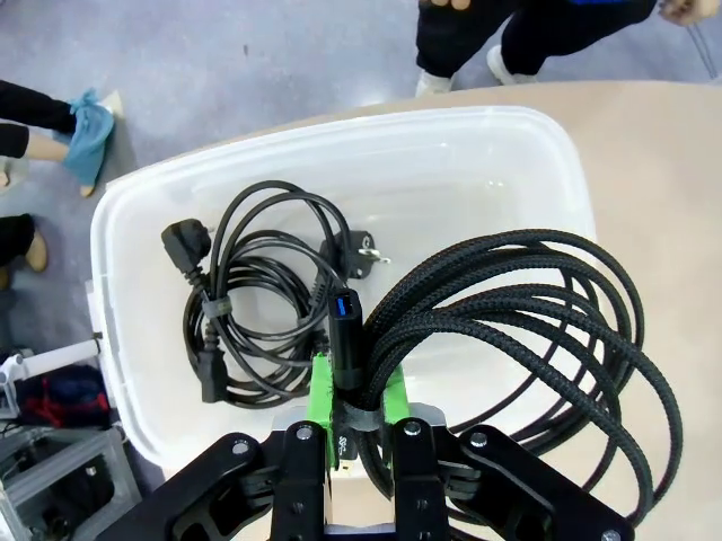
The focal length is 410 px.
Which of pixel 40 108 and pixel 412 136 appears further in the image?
pixel 40 108

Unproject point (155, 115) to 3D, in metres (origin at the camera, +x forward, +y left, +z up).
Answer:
(1.311, 0.763, 0.606)

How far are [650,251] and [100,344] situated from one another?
1.637m

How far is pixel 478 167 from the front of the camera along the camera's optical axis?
0.296 m

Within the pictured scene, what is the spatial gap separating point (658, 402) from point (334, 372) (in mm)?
375

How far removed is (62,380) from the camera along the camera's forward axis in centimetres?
123.9

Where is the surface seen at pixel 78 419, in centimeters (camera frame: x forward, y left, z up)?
(126.8, 110.5, -55.8)

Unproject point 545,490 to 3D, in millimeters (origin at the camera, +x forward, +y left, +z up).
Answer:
(82, -44, -51)

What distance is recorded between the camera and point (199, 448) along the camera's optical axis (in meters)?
0.270

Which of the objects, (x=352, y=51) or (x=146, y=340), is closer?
(x=146, y=340)

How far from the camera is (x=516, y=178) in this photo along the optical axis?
11.13 inches

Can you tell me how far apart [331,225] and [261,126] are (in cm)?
108.9

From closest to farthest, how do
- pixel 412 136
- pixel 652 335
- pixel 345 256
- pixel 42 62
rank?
pixel 412 136 → pixel 345 256 → pixel 652 335 → pixel 42 62

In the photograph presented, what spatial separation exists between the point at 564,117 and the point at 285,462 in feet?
1.190

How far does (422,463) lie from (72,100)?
5.454 ft

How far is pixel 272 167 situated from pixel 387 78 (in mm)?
1092

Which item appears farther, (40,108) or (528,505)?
(40,108)

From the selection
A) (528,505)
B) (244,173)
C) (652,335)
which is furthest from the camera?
(652,335)

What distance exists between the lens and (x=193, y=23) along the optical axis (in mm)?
1275

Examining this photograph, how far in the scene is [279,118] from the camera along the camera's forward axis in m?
1.247

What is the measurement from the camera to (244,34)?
4.112ft

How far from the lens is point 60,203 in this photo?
4.531 feet

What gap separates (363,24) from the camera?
1.194 metres
